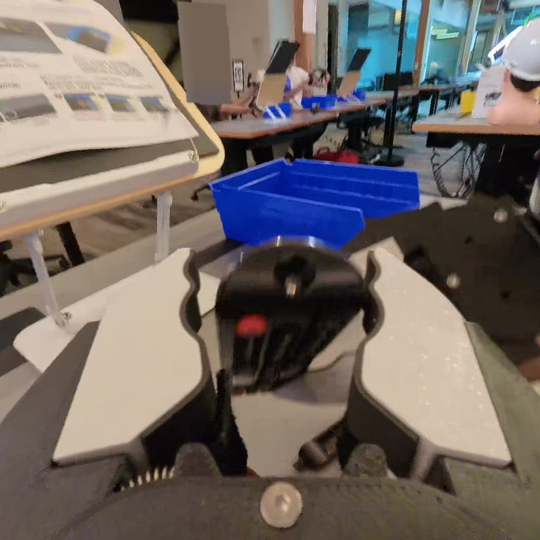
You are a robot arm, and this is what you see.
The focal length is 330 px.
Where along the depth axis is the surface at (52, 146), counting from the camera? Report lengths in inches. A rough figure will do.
12 inches.

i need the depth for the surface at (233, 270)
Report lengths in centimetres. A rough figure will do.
Somewhere near 9 centimetres.

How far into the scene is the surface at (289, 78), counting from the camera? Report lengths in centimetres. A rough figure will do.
Maybe 335 centimetres.

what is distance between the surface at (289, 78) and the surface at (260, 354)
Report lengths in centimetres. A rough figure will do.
I'd say 378 centimetres.

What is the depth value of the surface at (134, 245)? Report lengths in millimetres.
Close to 625 millimetres.

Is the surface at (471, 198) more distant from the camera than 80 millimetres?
Yes.

